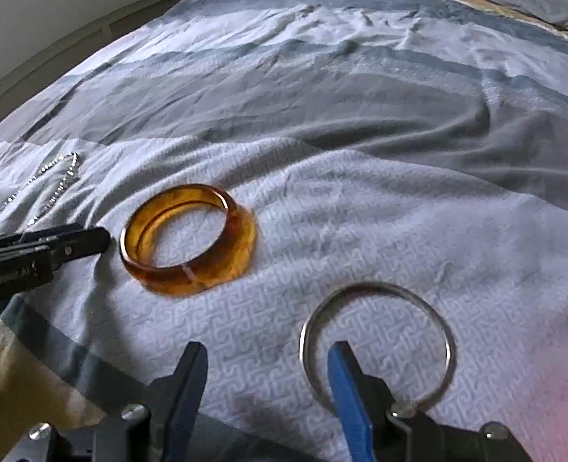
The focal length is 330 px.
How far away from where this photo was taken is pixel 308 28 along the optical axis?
0.465 metres

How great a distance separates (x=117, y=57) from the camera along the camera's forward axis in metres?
0.581

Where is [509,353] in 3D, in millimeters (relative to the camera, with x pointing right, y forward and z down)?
(107, 118, 53)

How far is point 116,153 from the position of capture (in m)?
0.278

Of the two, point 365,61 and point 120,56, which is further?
point 120,56

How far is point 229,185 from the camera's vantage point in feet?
0.700

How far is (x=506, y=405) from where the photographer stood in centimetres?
10.3

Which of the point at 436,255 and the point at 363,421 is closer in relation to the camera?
the point at 363,421

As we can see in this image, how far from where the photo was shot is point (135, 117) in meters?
0.327

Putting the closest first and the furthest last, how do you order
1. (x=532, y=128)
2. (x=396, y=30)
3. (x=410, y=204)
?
(x=410, y=204) < (x=532, y=128) < (x=396, y=30)

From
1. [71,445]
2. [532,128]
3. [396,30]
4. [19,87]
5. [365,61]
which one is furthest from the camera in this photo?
[19,87]

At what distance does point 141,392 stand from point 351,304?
4.24 inches

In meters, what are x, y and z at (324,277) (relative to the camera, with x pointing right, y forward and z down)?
(0.020, 0.159, 0.023)

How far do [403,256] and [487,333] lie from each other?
5.9cm

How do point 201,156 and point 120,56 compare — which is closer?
point 201,156

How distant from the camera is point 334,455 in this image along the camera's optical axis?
104 millimetres

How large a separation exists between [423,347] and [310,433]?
62mm

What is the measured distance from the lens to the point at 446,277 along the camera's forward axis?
0.150 metres

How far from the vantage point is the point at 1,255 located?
0.394 ft

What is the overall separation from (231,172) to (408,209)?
0.386 ft

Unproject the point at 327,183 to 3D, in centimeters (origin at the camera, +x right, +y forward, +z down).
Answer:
(2.7, 20.3, -3.0)

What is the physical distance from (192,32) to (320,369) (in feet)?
2.340

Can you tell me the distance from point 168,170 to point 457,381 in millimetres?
231
